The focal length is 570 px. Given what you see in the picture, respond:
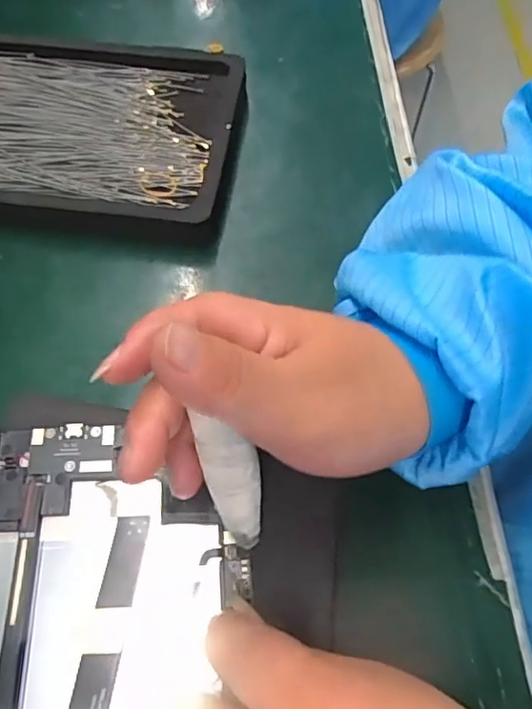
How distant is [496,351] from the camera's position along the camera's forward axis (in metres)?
0.20

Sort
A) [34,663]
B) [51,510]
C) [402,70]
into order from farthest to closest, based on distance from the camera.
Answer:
[402,70] > [51,510] > [34,663]

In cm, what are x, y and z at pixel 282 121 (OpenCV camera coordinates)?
(1.1, -16.0, 38.6)

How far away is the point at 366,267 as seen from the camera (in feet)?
0.72

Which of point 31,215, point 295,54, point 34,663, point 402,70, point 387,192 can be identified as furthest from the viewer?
point 402,70

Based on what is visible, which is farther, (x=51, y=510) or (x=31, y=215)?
(x=31, y=215)

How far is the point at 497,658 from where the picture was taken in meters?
0.24

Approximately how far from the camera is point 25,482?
0.768ft

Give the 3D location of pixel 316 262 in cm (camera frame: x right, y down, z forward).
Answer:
(2.9, -5.4, 33.4)

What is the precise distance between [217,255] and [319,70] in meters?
0.18

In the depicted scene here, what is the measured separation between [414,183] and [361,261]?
0.201 ft

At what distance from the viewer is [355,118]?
0.39m

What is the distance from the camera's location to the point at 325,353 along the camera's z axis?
179 mm

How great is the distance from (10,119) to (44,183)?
64 millimetres

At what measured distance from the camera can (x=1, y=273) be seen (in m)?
0.32

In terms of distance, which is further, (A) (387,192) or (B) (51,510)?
(A) (387,192)

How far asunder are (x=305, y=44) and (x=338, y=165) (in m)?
0.13

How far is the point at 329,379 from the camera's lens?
0.568ft

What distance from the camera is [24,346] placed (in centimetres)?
29.7

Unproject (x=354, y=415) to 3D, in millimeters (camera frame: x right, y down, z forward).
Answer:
(26, 18, 175)

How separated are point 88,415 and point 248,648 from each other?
0.403 ft

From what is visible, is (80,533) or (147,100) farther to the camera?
(147,100)

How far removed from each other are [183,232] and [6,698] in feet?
0.76
